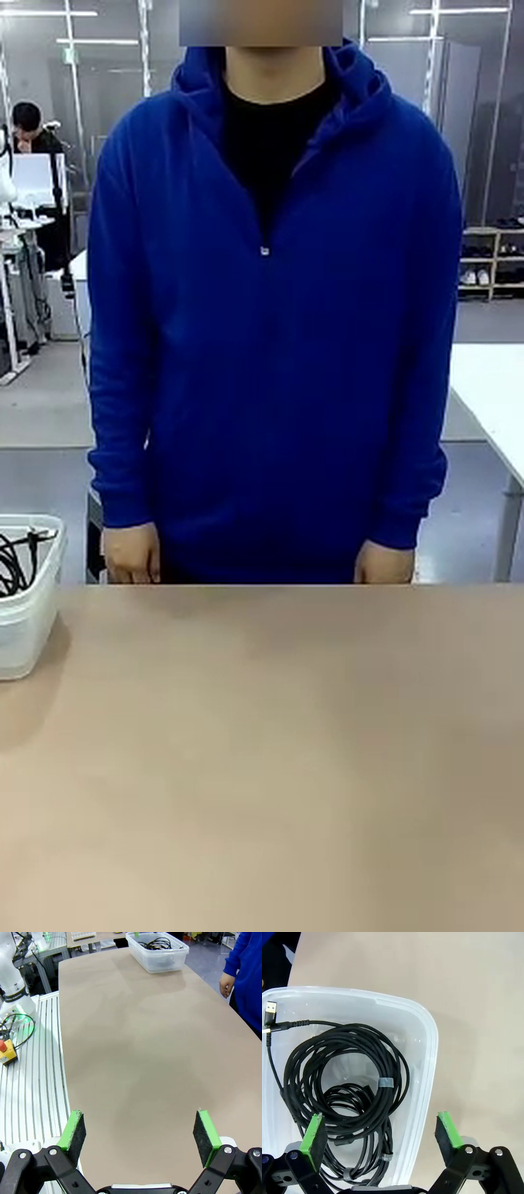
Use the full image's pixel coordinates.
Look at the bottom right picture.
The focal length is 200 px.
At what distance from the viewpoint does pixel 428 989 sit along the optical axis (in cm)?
28.1

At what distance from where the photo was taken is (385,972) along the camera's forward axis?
0.279 m

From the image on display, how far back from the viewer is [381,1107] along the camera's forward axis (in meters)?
0.232

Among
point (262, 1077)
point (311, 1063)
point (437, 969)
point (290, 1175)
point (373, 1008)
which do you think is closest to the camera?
point (290, 1175)

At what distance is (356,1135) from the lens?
0.236m

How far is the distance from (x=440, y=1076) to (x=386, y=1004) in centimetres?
16.1

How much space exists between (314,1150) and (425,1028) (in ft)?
0.452

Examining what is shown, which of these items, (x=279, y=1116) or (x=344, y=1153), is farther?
(x=344, y=1153)

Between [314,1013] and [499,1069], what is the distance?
299 millimetres

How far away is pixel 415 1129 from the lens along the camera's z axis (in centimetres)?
19.2

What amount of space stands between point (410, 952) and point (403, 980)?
0.049 metres

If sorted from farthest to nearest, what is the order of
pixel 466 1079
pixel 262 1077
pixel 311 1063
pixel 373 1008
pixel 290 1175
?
pixel 466 1079 > pixel 311 1063 > pixel 262 1077 > pixel 373 1008 > pixel 290 1175

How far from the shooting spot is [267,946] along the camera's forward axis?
372 millimetres

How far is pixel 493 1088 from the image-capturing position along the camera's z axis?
300 mm

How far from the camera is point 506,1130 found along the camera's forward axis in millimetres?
311

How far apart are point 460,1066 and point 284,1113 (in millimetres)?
288

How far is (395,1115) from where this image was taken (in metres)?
0.307

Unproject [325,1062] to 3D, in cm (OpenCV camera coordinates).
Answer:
(-9.4, -0.1, 26.4)

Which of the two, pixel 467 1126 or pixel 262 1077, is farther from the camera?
pixel 467 1126

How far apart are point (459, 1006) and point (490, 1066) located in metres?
0.109

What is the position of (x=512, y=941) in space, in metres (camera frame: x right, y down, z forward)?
(0.221, -0.221, 0.262)

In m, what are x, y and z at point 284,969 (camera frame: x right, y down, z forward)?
(-0.312, -0.277, 0.472)

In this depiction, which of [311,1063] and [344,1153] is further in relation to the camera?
[344,1153]
